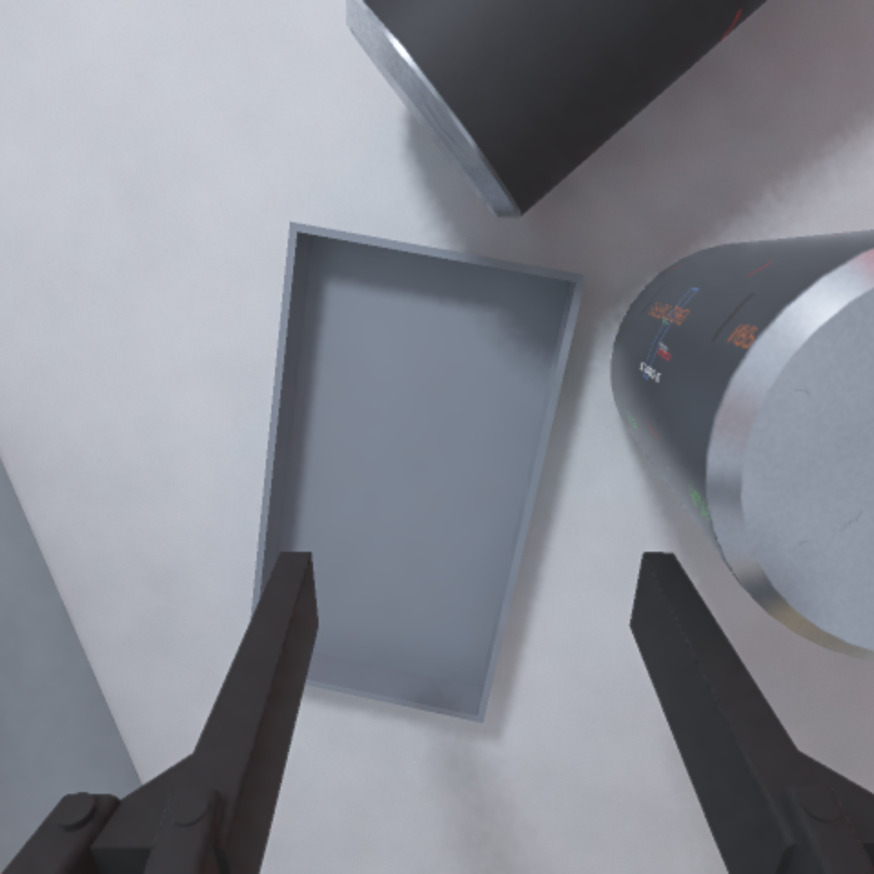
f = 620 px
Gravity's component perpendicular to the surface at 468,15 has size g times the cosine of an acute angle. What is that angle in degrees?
4
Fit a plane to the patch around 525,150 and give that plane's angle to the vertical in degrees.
44
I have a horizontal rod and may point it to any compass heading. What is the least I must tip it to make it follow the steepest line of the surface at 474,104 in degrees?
20
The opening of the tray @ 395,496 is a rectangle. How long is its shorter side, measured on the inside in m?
0.084
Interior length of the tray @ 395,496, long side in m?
0.153
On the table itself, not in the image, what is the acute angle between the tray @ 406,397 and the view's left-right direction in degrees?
80
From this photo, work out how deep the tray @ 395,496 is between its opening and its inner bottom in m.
0.016
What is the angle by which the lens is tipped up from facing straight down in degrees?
17
